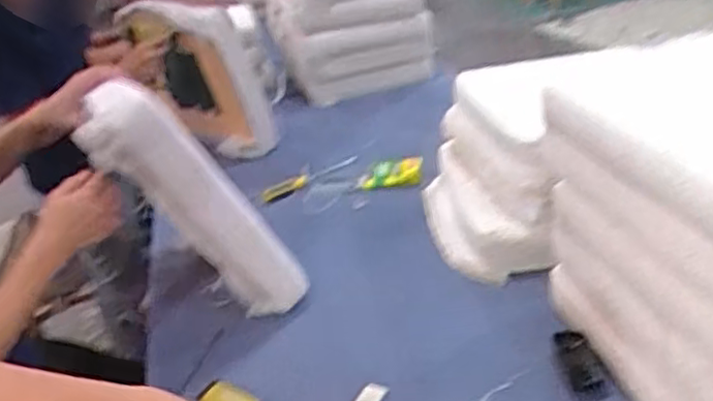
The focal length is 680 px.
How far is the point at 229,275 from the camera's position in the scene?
1255 millimetres

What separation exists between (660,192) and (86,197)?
80.4cm

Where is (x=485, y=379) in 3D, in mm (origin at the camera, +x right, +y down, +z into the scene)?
(192, 268, 1017)

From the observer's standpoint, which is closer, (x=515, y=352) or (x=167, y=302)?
(x=515, y=352)

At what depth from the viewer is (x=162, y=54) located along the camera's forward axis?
6.053ft

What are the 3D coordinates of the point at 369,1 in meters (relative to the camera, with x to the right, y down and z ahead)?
(0.039, -0.593, 2.029)

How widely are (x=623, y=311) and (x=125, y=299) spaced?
4.403ft

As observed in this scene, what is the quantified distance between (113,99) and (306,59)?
129.9cm

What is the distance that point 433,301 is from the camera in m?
1.263

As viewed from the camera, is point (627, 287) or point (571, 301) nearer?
point (627, 287)

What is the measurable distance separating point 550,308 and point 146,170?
0.699 meters

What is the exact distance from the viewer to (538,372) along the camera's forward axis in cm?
101.4

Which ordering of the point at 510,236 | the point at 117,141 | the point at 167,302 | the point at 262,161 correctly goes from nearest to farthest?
the point at 117,141 < the point at 510,236 < the point at 167,302 < the point at 262,161

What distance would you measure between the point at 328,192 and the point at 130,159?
697 mm

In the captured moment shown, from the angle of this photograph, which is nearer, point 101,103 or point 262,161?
point 101,103

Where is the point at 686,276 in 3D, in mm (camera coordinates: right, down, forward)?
(367, 84, 756)

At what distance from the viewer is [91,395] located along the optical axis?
1.039 feet

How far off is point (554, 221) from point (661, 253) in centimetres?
32.3

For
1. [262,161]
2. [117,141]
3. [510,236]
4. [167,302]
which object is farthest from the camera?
[262,161]

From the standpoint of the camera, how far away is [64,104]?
3.955 feet

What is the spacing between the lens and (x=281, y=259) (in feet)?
3.979

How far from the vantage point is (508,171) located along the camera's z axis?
1.230 m

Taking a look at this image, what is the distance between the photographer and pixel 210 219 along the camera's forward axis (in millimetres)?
1120
